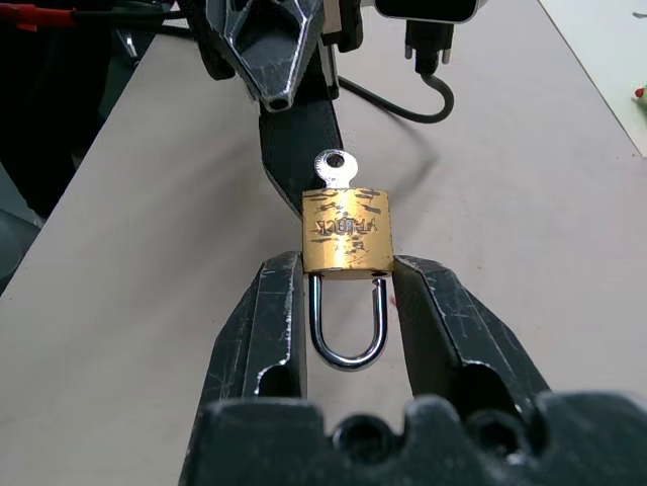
Q1. What's the distance from my viewpoint to the worktop at (526, 181)?
(A) 574 mm (B) 290 mm (C) 146 mm (D) 74 mm
A1. B

Q2. What's the distance from my viewpoint to the brass padlock at (347, 232)?
(A) 52 mm (B) 105 mm
A2. B

Q3. What's the distance from my viewpoint to pixel (439, 349)?
(A) 34 mm (B) 68 mm
A3. B

Q4. What's the distance from my viewpoint to pixel (533, 328)?
(A) 45 mm (B) 212 mm (C) 98 mm
A4. B

Q5. What's the distance from my viewpoint to pixel (408, 109)?
(A) 178 mm (B) 304 mm
A5. B

Q6. What's the distance from my viewpoint to pixel (200, 410)?
(A) 116 mm (B) 30 mm (C) 59 mm (D) 15 mm
A6. C

Q7. Distance of the worktop at (526, 181) relative to the brass padlock at (347, 232)?
(A) 447 mm (B) 238 mm (C) 126 mm
A7. B

Q8. How far is pixel (583, 173) from me, looking through this camera?
(A) 33 mm (B) 70 mm (C) 147 mm (D) 309 mm
A8. D

